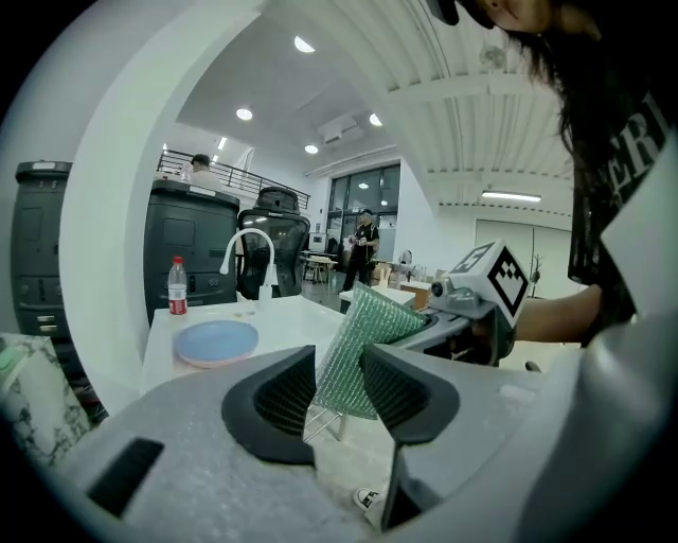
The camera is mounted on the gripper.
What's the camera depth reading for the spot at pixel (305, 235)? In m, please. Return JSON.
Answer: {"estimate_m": 1.228}
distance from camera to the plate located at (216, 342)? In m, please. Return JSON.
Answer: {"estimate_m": 0.409}
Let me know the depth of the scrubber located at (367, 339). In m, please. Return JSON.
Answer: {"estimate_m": 0.142}
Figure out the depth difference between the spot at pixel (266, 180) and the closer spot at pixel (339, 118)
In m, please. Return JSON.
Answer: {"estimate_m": 1.562}
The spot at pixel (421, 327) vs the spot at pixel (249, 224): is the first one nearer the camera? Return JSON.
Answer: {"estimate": true}
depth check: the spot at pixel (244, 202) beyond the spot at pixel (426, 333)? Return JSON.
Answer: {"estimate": true}
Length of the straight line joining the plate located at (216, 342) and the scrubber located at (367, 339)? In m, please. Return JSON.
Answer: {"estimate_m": 0.525}
